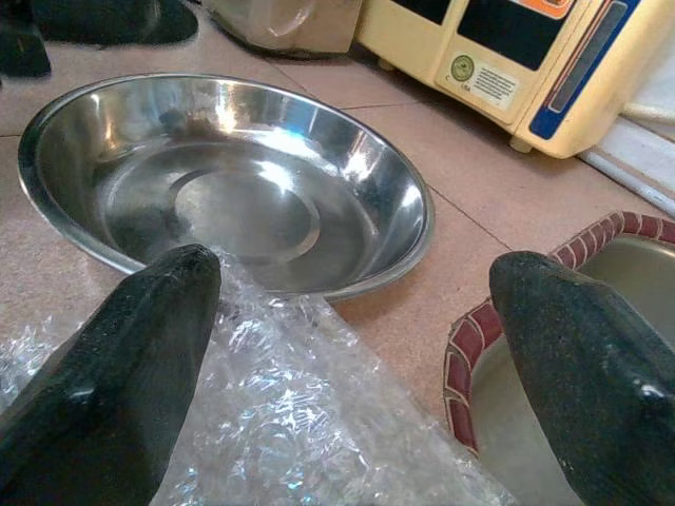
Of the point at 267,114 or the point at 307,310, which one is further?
the point at 267,114

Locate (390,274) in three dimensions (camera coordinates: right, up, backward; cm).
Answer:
(1.9, -1.0, -15.1)

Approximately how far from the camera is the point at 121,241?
0.17m

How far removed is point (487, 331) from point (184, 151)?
0.18 meters

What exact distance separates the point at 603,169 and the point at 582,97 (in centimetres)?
12.1

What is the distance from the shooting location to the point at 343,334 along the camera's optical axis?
11.0cm

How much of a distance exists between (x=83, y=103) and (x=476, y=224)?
214mm

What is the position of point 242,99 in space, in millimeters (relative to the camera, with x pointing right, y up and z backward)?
(-54, 84, -240)

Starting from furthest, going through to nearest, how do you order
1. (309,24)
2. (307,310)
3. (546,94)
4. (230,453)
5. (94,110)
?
(309,24)
(546,94)
(94,110)
(307,310)
(230,453)

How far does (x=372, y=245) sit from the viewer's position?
208mm

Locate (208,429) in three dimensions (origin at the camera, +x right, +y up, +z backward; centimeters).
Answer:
(-2.8, -4.0, -9.2)

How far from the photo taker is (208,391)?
0.320 ft

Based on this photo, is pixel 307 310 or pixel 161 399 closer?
pixel 161 399

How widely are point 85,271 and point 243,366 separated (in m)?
0.09

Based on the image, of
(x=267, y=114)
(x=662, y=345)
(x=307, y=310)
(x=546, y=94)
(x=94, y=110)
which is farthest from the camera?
(x=546, y=94)

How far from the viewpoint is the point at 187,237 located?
18.2 cm

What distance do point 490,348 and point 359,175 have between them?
0.12m

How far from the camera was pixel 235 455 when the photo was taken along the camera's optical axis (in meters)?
0.09

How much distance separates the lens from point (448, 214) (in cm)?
25.7

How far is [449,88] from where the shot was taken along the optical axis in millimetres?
346

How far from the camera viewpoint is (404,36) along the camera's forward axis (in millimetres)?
361

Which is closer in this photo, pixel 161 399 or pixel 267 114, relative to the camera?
pixel 161 399

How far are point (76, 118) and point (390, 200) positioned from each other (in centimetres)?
14.8
